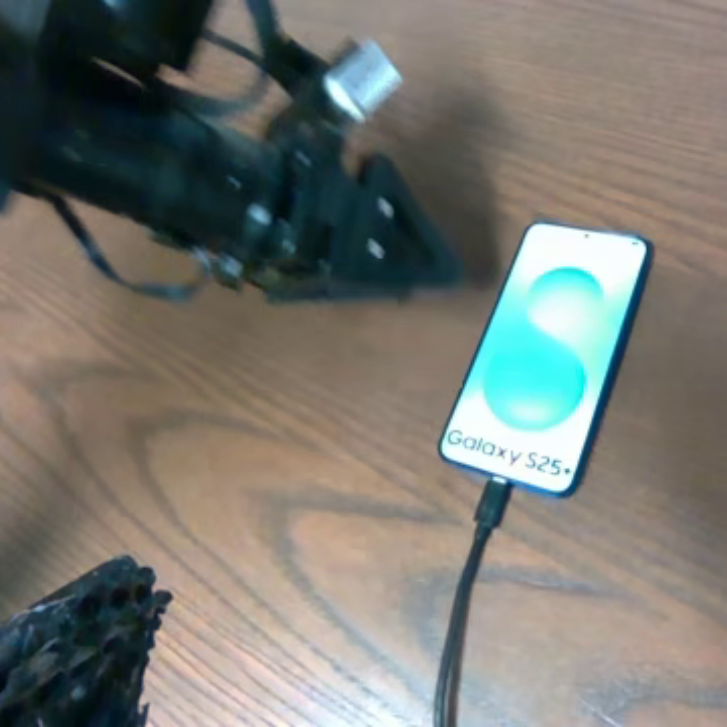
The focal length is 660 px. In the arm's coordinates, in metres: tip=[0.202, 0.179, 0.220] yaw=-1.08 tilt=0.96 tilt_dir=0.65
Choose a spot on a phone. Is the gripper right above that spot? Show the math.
Phone: pixel (550, 352)
Going straight down, the gripper lands at: (568, 691)
Offset right in the image ≈ 0.003 m
Offset up in the image ≈ 0.164 m
Image right, in the arm's axes = (cos(yaw), sin(yaw)) = (cos(-1.08), sin(-1.08)) = (0.471, -0.882)
Image up, in the arm's axes = (-sin(yaw), cos(yaw)) = (0.882, 0.471)
Move = offset right × image right + offset up × image up = 0.003 × (0.471, -0.882) + 0.164 × (0.882, 0.471) = (0.146, 0.075) m
Goal = tip + move = (0.202, 0.179) + (0.146, 0.075) = (0.348, 0.254) m
Length of the move = √(0.146² + 0.075²) = 0.164 m
Lined up (within 0.02 m)? 0.164 ≥ 0.02, so no
